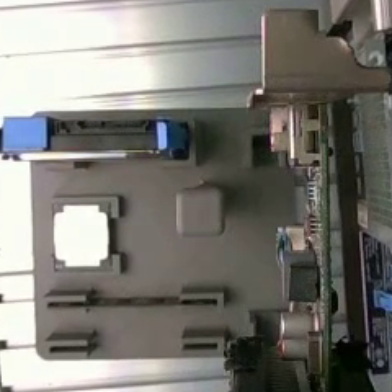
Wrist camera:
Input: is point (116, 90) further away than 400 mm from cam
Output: yes
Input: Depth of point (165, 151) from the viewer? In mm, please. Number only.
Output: 408
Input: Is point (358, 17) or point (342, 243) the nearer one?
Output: point (358, 17)
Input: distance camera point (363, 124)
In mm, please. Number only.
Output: 471
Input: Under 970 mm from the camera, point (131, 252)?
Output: yes
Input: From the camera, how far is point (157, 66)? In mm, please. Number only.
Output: 544
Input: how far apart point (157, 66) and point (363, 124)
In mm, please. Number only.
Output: 182
